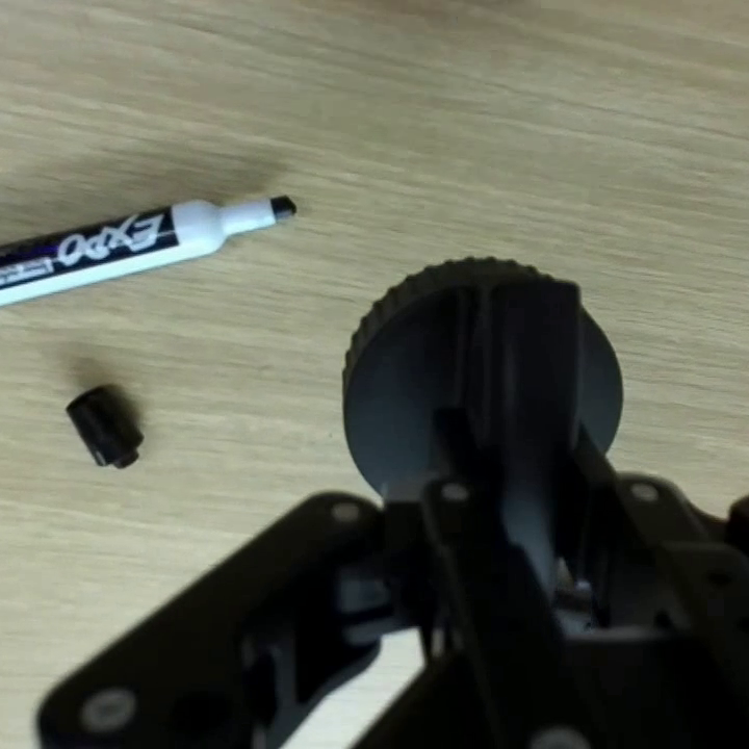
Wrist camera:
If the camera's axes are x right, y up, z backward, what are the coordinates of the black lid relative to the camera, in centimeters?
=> (0.8, -0.2, -16.8)
